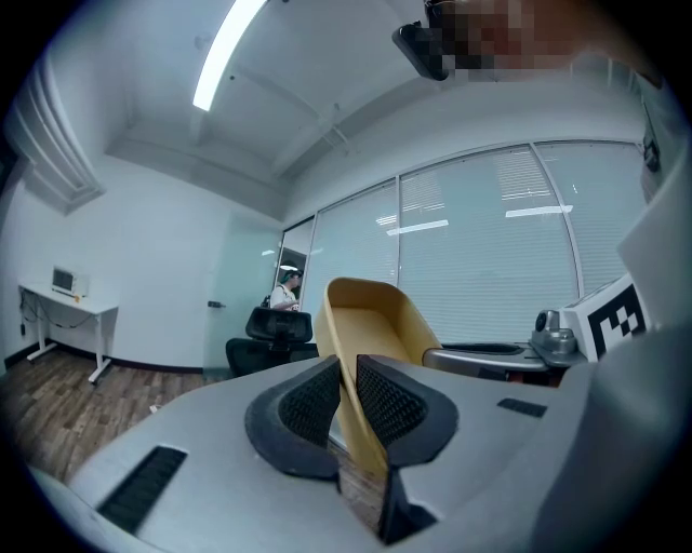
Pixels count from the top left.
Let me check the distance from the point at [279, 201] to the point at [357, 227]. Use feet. 6.3
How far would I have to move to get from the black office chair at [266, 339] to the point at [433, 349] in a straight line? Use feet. 2.5
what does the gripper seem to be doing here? gripping a yellow bin
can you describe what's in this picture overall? it's a fisheye view from a gripper holding a yellow bin in an office-like room with white walls and a wood-look floor. there's a black office chair behind it, a white table with a small appliance on the left, and glass panels with blinds along the back. someone in a cap is near the open doorway.
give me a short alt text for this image gripper holding a yellow bin in an office
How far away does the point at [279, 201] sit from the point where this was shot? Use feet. 8.5
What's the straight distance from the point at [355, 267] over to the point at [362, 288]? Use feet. 3.9
